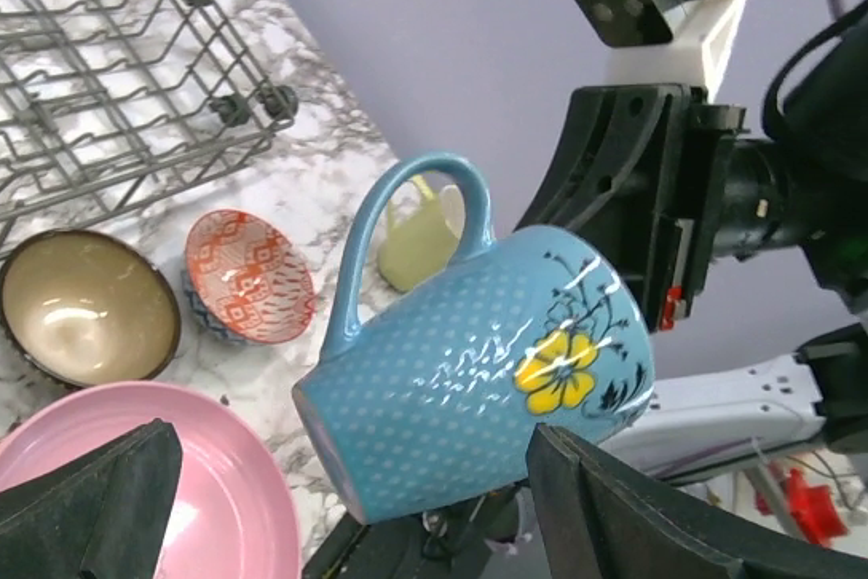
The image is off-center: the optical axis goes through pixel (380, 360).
Position of the blue mug w.r.t. the fingertips, camera axes x right, y down, z forward, in cm.

(1.9, -0.7, 3.4)

